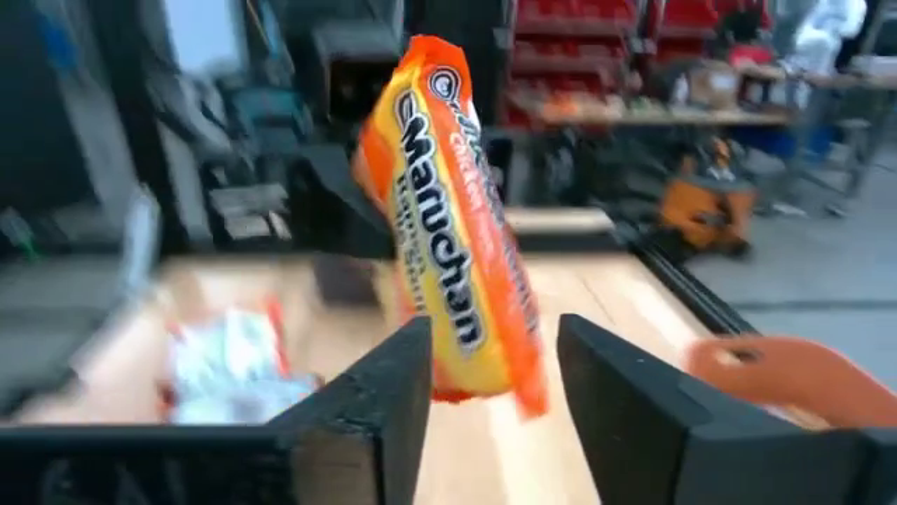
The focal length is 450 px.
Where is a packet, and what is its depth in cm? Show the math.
Location: (422, 173)
Edges: (395, 70), (489, 395)
Apparent size = √((489 − 395)² + (395 − 70)²) = 338 px
True size ≈ 12.2 cm
Distance = focal length × true size ÷ apparent size = 450 × 12.2 ÷ 338 = 16.2 cm
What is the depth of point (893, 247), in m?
2.736
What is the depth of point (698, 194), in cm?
248.7
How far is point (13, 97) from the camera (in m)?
2.334
